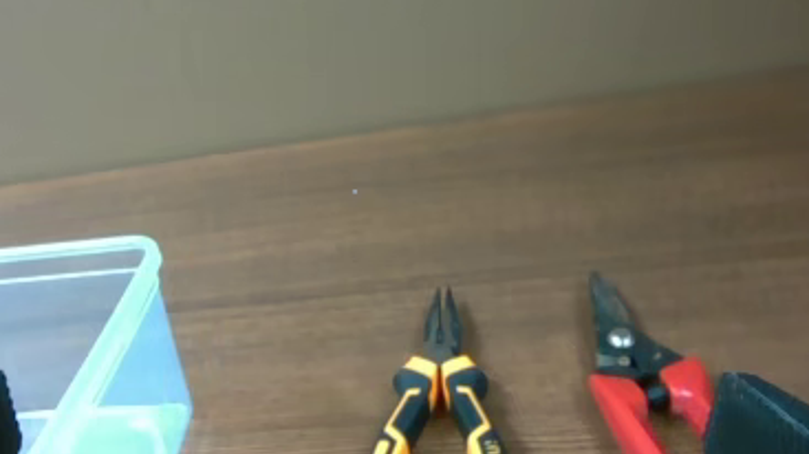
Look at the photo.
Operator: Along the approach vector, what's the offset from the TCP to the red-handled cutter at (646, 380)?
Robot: The red-handled cutter at (646, 380): 17.4 cm.
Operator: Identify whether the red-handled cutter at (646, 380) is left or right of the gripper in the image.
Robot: Right, I think.
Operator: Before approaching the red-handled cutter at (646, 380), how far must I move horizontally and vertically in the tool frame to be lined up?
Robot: You'd move 12.5 cm right and 15.7 cm down.
